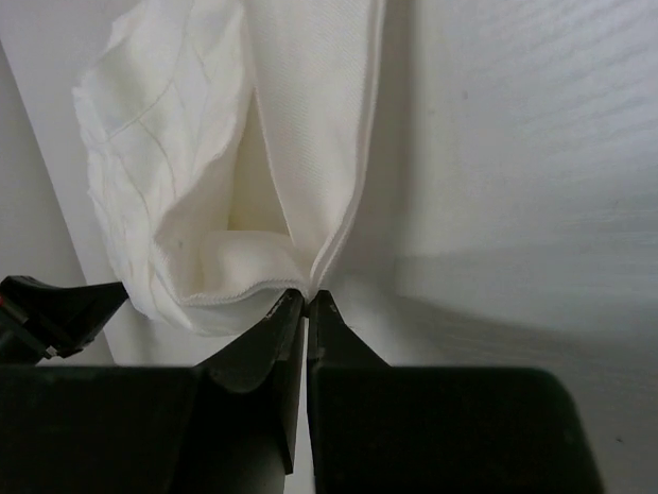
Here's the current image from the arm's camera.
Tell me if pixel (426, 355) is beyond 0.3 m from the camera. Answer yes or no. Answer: no
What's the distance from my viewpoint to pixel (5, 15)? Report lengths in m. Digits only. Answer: 0.638
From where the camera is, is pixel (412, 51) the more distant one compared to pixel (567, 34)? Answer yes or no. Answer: yes
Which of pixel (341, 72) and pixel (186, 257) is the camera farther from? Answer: pixel (186, 257)
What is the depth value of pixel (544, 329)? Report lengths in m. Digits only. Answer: 0.112
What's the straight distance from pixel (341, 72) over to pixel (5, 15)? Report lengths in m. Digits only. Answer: 0.771
